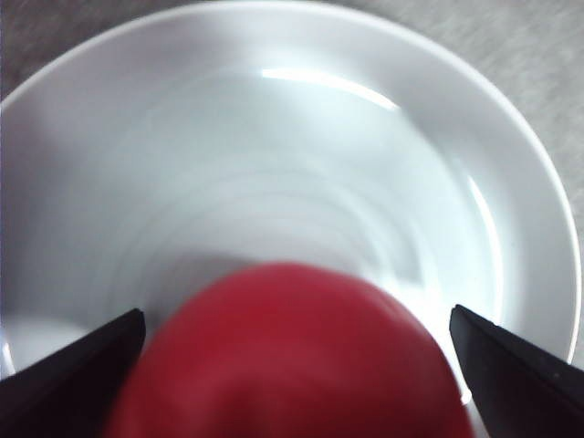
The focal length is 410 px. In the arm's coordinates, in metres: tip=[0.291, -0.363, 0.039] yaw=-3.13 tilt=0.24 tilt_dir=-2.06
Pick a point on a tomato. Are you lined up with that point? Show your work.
Tomato: pixel (292, 366)
Going straight down, the gripper lands at: (302, 319)
Gap right in the picture ≈ -0.006 m
Gap up in the picture ≈ 0.002 m
Picture right, in the arm's axes = (cos(yaw), sin(yaw)) = (cos(-3.13), sin(-3.13)) = (-1.000, -0.012)
Picture up, in the arm's axes = (-sin(yaw), cos(yaw)) = (0.012, -1.000)
Move = gap right × picture right + gap up × picture up = -0.006 × (-1.000, -0.012) + 0.002 × (0.012, -1.000) = (0.006, -0.002) m
New position = tip + move = (0.291, -0.363) + (0.006, -0.002) = (0.297, -0.365) m
Length of the move = √(0.006² + (-0.002)²) = 0.006 m
Lined up (within 0.02 m)? 0.006 < 0.02, so yes
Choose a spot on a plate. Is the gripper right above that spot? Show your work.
Plate: pixel (275, 136)
Going straight down, the gripper lands at: (302, 319)
Gap right in the picture ≈ -0.007 m
Gap up in the picture ≈ 0.053 m
Picture right, in the arm's axes = (cos(yaw), sin(yaw)) = (cos(-3.13), sin(-3.13)) = (-1.000, -0.012)
Picture up, in the arm's axes = (-sin(yaw), cos(yaw)) = (0.012, -1.000)
Move = gap right × picture right + gap up × picture up = -0.007 × (-1.000, -0.012) + 0.053 × (0.012, -1.000) = (0.008, -0.053) m
New position = tip + move = (0.291, -0.363) + (0.008, -0.053) = (0.299, -0.416) m
Length of the move = √(0.008² + (-0.053)²) = 0.054 m
Lined up (within 0.02 m)? 0.054 ≥ 0.02, so no
